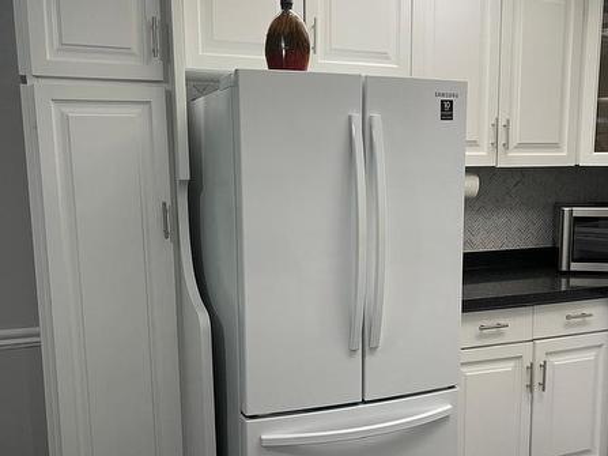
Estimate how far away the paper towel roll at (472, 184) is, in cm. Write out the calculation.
Opposite edges: (471, 173), (471, 198)
True size ≈ 10.2 cm
Size in pixels = 198 − 173 = 25 px
Focal length ≈ 630 px
Distance from the camera = focal length × true size ÷ size in pixels = 630 × 10.2 ÷ 25 = 257.0 cm
